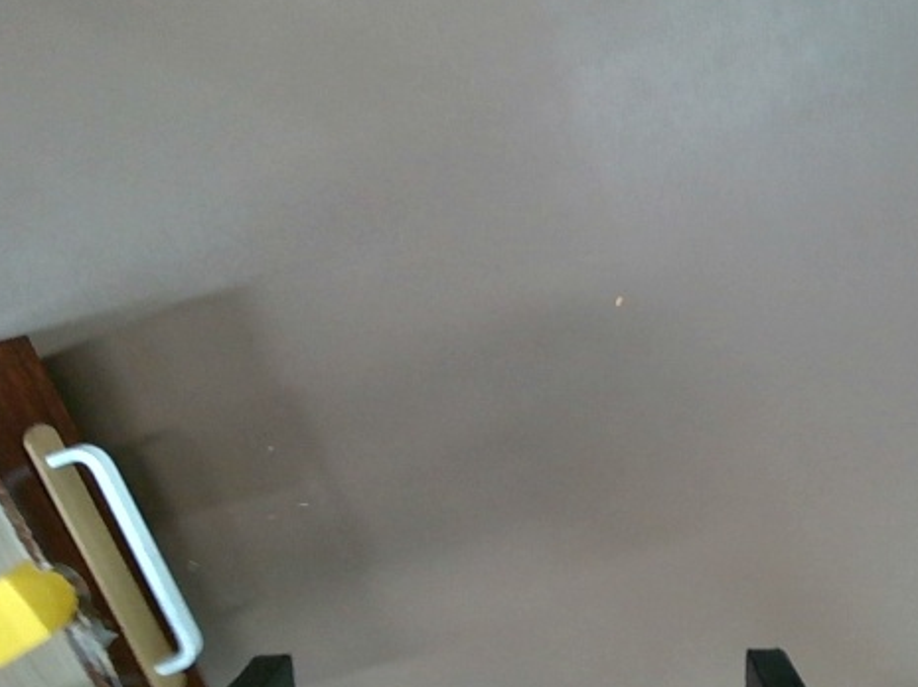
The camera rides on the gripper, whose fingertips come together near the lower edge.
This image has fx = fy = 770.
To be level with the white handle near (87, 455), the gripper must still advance 0.324 m.
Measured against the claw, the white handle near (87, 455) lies left.
